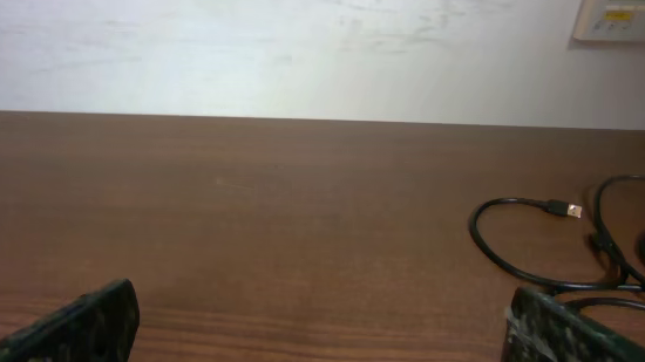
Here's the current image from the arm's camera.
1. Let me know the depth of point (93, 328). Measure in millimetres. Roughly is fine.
78 mm
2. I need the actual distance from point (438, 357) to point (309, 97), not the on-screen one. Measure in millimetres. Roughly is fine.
436 mm
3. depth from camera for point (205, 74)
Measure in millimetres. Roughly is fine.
592 mm
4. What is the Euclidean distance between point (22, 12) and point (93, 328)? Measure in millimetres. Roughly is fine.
682 mm
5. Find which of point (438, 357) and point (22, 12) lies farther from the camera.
Point (22, 12)
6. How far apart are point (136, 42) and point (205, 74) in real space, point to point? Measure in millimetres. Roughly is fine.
111 mm
